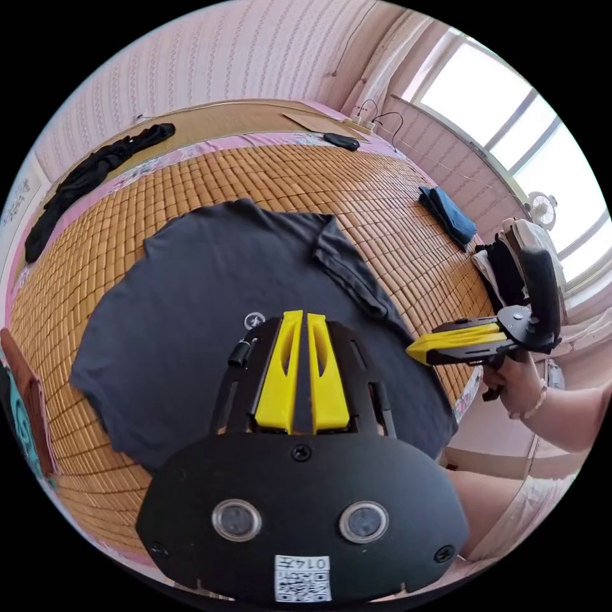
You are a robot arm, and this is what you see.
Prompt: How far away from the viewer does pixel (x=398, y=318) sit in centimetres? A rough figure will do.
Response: Pixel (x=398, y=318) has a depth from the camera of 30 centimetres.

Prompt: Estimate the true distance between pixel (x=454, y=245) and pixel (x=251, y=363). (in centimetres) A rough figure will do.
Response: The 3D distance between pixel (x=454, y=245) and pixel (x=251, y=363) comes to 77 centimetres.

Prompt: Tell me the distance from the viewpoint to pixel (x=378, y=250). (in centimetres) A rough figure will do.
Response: The distance between the lens and pixel (x=378, y=250) is 36 centimetres.

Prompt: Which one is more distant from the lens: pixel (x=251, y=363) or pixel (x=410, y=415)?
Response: Between pixel (x=251, y=363) and pixel (x=410, y=415), the one lying at greater depth is pixel (x=410, y=415).

